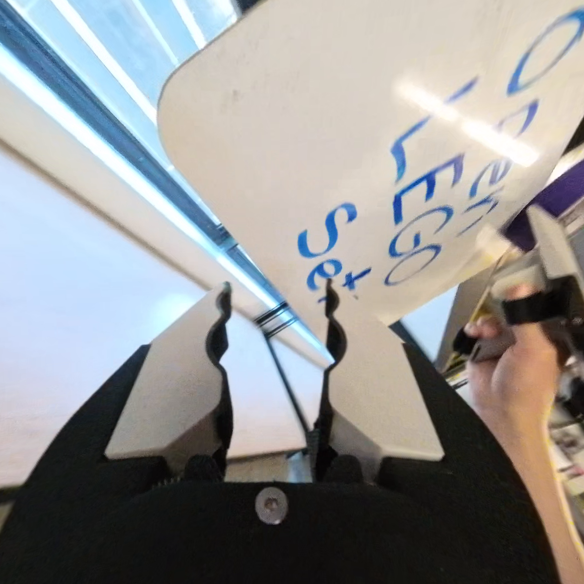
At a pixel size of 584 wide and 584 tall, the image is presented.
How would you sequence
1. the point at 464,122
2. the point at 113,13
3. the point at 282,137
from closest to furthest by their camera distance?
the point at 282,137
the point at 464,122
the point at 113,13

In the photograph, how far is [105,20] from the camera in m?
0.58

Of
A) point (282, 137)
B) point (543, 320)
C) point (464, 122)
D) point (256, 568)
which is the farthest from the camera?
point (543, 320)

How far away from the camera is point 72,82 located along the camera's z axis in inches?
23.95

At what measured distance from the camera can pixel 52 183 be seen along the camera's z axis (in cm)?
60.0

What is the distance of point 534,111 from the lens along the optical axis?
0.17 meters

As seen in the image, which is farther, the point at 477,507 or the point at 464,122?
the point at 464,122

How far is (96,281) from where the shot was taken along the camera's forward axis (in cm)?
54.7

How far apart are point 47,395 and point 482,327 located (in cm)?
51.9

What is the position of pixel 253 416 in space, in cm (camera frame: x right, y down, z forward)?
(-11.7, 36.8, 80.5)

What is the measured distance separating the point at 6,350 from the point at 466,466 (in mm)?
478

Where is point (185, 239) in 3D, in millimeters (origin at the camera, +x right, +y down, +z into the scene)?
(-336, -160, 881)

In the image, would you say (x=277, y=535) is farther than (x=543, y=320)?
No

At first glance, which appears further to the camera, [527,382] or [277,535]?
[527,382]

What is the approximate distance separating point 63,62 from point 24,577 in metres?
0.86

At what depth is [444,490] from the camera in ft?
0.18

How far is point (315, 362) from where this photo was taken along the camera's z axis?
2252mm

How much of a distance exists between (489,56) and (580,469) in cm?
329.9

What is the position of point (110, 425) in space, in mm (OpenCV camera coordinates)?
(-44, 32, 64)

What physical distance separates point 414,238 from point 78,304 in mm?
531

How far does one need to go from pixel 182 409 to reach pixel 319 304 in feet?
0.57

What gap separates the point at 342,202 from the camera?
6.36 inches

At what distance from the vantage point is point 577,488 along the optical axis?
236.9cm
